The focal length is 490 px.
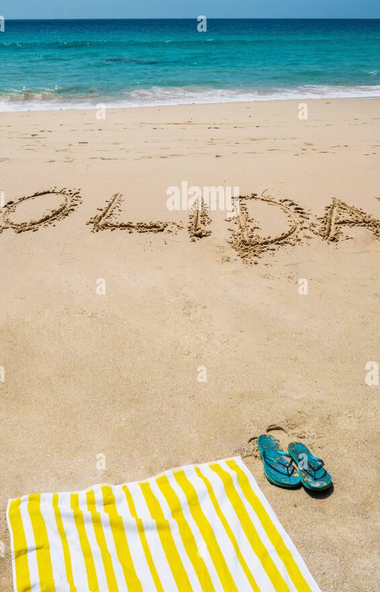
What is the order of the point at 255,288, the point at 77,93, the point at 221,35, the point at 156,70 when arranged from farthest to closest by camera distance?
the point at 221,35, the point at 156,70, the point at 77,93, the point at 255,288

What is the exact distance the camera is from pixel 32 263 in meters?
6.76

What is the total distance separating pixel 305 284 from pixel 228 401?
222 cm

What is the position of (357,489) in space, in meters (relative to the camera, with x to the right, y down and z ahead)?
(1.29, 1.46, 3.97)

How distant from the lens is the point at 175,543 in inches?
139

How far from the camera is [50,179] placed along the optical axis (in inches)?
340

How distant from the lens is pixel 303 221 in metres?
7.47

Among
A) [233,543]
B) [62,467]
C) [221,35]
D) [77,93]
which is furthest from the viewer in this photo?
[221,35]

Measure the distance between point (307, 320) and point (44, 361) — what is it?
2924 millimetres

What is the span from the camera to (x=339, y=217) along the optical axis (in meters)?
7.52

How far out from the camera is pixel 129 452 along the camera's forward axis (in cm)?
429

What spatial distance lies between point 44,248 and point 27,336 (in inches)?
73.3

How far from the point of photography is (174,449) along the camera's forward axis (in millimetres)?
4293

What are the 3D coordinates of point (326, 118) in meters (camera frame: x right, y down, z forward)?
(4.00, -5.21, 13.74)

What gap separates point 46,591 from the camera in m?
3.32

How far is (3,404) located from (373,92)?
2006 cm

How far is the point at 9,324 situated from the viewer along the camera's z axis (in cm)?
573

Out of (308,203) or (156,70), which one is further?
(156,70)

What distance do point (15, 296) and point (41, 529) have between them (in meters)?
3.23

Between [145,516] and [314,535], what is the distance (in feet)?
3.90

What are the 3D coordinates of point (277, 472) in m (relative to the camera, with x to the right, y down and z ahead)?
(0.68, 1.35, 4.01)

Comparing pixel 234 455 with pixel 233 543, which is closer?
pixel 233 543

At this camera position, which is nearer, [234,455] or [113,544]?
[113,544]
